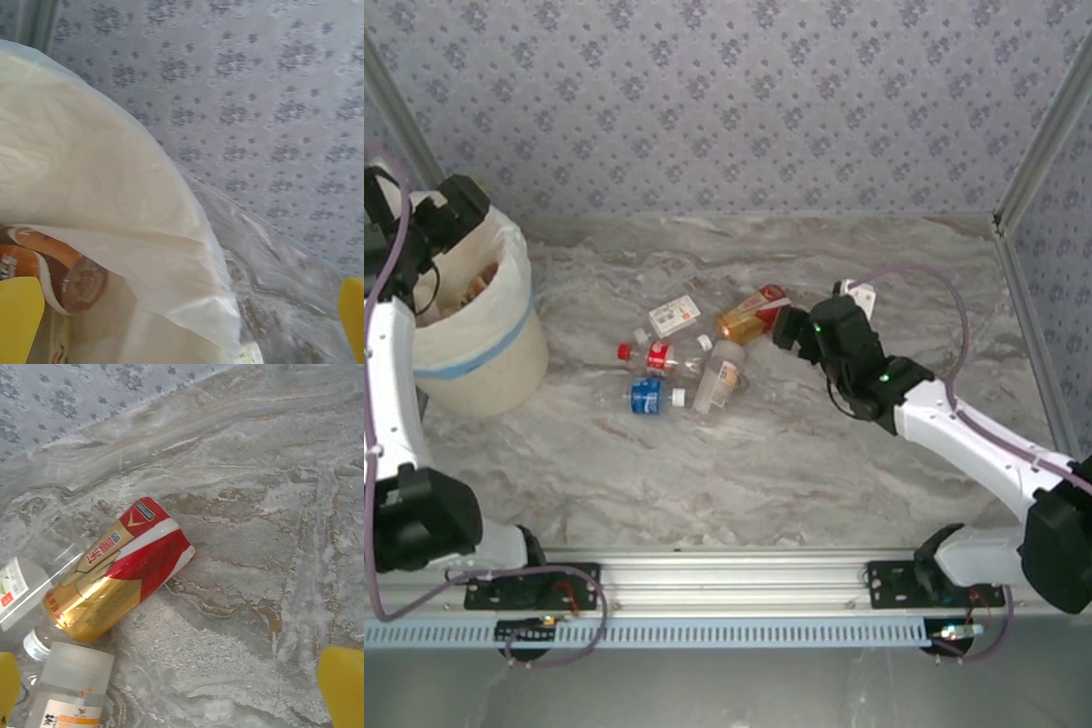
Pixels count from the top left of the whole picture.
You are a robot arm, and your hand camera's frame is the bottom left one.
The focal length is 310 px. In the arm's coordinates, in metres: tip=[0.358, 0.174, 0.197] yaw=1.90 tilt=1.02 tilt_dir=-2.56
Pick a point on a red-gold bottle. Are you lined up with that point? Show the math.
Red-gold bottle: pixel (113, 581)
Where the gripper would land if lowered straight down: (256, 701)
Gap right in the picture ≈ -0.094 m
Gap up in the picture ≈ 0.093 m
Picture right, in the arm's axes = (cos(yaw), sin(yaw)) = (cos(1.90), sin(1.90)) = (-0.323, 0.946)
Picture up, in the arm's axes = (-sin(yaw), cos(yaw)) = (-0.946, -0.323)
Move = gap right × picture right + gap up × picture up = -0.094 × (-0.323, 0.946) + 0.093 × (-0.946, -0.323) = (-0.058, -0.119) m
Goal = tip + move = (0.358, 0.174) + (-0.058, -0.119) = (0.300, 0.055) m
Length of the move = √((-0.058)² + (-0.119)²) = 0.132 m
Lined up (within 0.02 m)? 0.132 ≥ 0.02, so no
